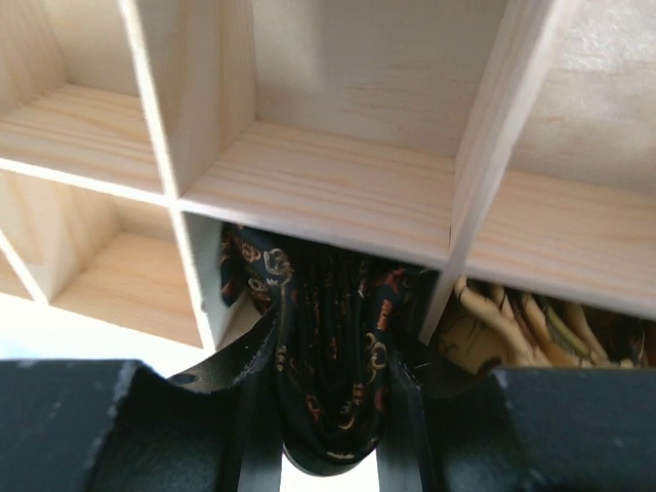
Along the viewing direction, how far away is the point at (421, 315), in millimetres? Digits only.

118

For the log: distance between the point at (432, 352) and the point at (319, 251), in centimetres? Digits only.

4.8

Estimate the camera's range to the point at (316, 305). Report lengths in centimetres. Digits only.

11.9

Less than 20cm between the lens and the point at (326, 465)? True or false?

true

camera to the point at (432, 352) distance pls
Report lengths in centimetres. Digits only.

9.5

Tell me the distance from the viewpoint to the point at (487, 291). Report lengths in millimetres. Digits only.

110

